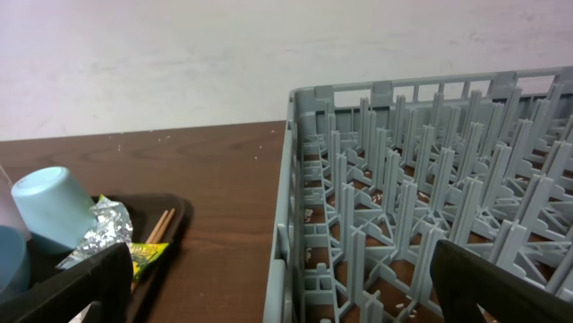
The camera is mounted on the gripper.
The blue cup at (45,211) is it farther from camera than the surface at (338,49)?
A: Yes
B: No
B

Could you estimate how far the surface at (565,161) is from the camera?
A: 6.7 inches
B: 10.1 inches
B

What distance is there between the surface at (354,261) and the blue cup at (45,211)?
A: 26.7 inches
B: 12.9 inches
C: 113.4 inches
D: 55.0 inches
B

